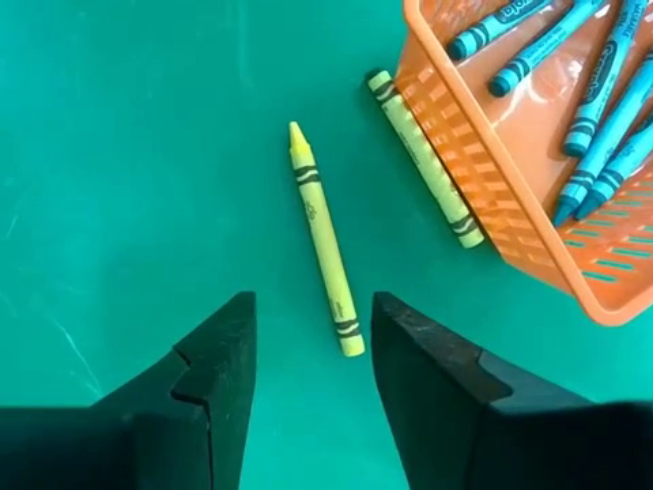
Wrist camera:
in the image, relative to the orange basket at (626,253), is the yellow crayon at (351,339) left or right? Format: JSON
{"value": "left"}
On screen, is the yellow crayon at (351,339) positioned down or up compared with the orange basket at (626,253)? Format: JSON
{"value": "down"}
